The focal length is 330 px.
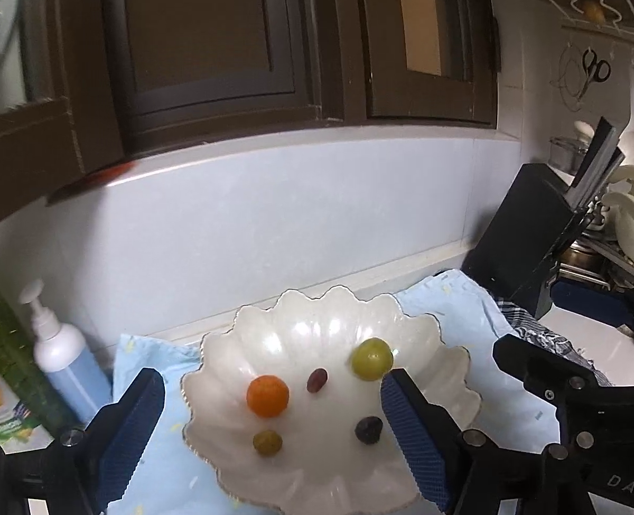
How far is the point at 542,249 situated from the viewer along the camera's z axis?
0.39 metres

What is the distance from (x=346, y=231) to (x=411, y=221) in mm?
119

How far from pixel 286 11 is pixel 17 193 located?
0.44 meters

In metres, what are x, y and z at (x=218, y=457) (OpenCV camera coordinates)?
(-0.078, 0.166, 0.224)

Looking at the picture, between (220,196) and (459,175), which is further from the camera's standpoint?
(459,175)

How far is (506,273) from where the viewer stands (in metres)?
0.46

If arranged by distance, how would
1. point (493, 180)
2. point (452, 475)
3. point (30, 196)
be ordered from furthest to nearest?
point (493, 180) → point (30, 196) → point (452, 475)

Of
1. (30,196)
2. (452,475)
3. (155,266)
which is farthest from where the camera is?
(155,266)

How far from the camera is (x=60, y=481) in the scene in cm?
4.3

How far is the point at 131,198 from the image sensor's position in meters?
0.27

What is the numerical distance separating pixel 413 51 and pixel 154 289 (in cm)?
51.1

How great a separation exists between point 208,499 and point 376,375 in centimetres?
21.7

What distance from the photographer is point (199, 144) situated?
0.34 metres

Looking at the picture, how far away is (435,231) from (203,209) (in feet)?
1.21

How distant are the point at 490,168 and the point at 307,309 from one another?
423 mm

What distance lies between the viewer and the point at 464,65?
19.35 inches

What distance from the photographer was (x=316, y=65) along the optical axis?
1.408ft

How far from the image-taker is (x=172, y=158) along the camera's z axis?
301 mm

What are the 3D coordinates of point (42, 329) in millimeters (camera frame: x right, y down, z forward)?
(-255, 63, 217)

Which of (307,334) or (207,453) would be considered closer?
(207,453)

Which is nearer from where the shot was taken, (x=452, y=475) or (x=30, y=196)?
(x=452, y=475)

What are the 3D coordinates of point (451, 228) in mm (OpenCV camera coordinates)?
(234, -52, 530)

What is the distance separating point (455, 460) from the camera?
66 mm
